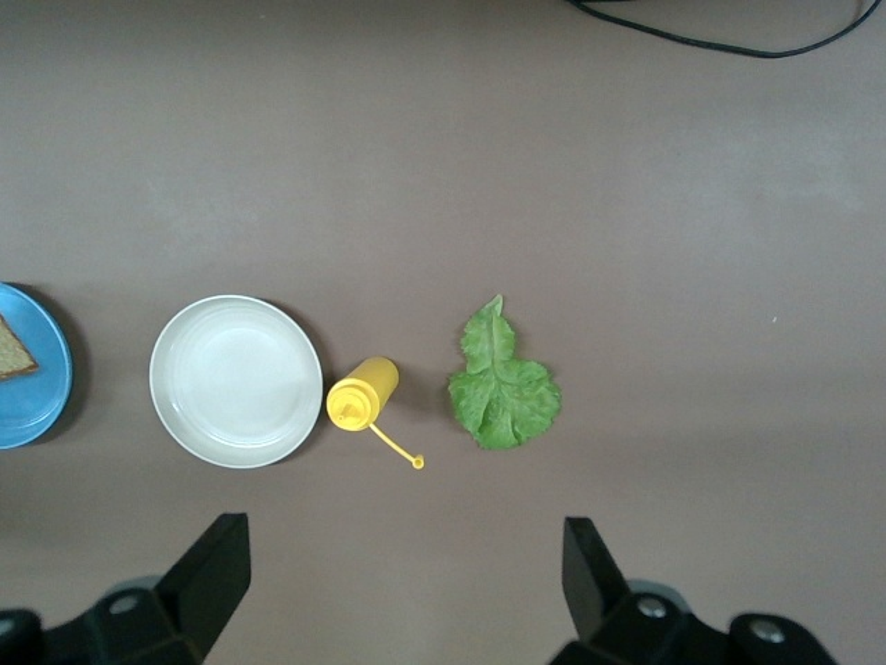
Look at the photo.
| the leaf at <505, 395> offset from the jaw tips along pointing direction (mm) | 422 |
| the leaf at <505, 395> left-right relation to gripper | right |
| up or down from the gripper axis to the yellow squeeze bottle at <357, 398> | down |
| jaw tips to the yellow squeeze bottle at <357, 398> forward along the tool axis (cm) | 30 |
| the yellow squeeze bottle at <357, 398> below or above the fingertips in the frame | above |
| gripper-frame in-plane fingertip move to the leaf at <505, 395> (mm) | right: 80; down: 56 |
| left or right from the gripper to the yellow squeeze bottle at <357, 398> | left |
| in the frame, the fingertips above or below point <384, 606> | above |
